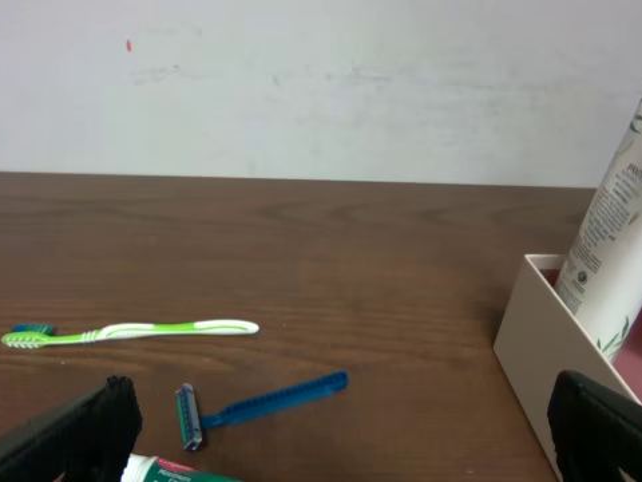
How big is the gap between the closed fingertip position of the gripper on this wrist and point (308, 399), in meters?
0.219

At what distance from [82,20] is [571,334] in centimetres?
58.8

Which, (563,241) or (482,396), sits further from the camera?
(563,241)

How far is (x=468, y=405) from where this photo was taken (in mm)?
301

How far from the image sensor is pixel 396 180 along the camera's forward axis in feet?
2.068

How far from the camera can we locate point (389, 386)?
312mm

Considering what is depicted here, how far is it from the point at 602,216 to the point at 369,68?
0.381 metres

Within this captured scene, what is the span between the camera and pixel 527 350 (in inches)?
11.49

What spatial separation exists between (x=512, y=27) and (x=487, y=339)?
0.397m

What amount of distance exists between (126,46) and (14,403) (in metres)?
0.417

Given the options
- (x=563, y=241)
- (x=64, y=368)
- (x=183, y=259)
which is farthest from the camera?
(x=563, y=241)

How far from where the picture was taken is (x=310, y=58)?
54.0cm

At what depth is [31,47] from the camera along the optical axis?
525 mm

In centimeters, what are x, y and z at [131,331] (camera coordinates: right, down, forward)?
(-15.0, 7.1, 34.7)

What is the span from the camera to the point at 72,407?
74 mm

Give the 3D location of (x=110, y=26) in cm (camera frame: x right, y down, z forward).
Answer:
(-24.8, -25.3, 51.5)

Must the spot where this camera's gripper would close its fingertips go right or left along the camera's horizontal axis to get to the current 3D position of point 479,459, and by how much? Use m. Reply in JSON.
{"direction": "right", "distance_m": 0.097}

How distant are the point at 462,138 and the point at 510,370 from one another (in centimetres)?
37.5

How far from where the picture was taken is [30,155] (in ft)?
1.948

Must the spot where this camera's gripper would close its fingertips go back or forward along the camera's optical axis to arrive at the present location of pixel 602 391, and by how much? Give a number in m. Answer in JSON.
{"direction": "back", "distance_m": 0.023}

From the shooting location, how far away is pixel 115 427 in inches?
3.09

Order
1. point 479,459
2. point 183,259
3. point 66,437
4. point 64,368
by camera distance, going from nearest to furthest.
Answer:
point 66,437
point 479,459
point 64,368
point 183,259

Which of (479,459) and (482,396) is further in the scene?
(482,396)

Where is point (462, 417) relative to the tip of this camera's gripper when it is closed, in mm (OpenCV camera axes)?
(94, 86, 197)

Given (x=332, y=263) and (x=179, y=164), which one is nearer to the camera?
(x=332, y=263)

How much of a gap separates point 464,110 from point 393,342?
370 mm

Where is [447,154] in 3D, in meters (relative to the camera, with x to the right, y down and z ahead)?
(0.180, -0.123, 0.612)
